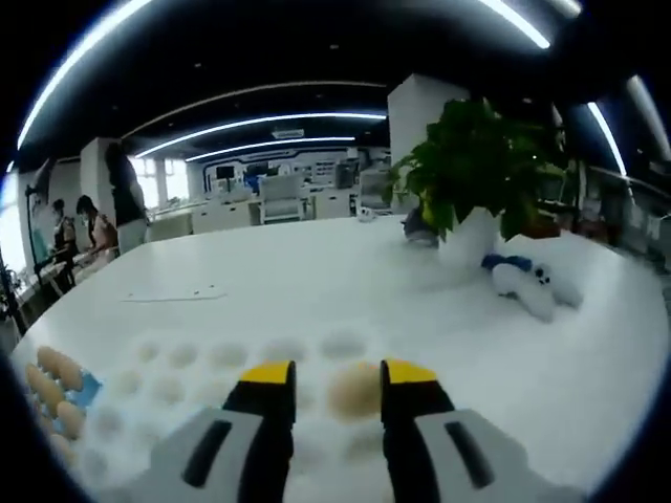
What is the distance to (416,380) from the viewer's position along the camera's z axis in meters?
0.079

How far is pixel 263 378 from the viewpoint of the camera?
0.269 feet

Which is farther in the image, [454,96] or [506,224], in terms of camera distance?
[454,96]

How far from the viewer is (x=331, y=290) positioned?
13.40 inches

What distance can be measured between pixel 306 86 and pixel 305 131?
2812 millimetres

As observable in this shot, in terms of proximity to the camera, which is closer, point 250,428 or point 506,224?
point 250,428

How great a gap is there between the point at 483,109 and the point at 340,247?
44.7 centimetres

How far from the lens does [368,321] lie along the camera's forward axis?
263 millimetres

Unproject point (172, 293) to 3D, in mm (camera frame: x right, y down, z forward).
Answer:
(-320, 67, 333)

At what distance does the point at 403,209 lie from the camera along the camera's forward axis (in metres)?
2.636

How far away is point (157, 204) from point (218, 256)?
5992 mm

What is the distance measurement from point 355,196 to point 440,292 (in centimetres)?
240.0

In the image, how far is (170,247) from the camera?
66.3cm

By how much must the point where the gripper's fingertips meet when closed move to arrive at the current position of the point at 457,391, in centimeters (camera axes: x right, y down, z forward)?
(9.4, 6.2, 2.0)

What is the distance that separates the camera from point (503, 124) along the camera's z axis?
0.240m

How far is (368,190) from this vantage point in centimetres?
249.2

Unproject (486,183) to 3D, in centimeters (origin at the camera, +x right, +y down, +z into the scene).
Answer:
(23.7, -12.0, 27.8)

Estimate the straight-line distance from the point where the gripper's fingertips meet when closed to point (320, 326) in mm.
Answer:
136

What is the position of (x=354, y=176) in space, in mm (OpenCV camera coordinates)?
(246, -1224, 3094)

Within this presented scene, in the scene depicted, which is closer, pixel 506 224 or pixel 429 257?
pixel 506 224

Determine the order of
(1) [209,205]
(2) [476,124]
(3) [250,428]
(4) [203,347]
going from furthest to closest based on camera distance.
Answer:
(1) [209,205]
(2) [476,124]
(4) [203,347]
(3) [250,428]

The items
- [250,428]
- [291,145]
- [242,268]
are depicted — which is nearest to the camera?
[250,428]

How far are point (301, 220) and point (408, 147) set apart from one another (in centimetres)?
188.1

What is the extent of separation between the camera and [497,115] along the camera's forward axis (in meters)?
0.242

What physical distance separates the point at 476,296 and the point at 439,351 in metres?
0.148

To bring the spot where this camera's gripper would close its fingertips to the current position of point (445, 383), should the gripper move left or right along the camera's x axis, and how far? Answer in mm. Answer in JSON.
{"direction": "right", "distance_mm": 86}

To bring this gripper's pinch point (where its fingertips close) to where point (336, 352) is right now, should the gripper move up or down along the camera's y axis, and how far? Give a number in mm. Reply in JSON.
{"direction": "down", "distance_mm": 39}
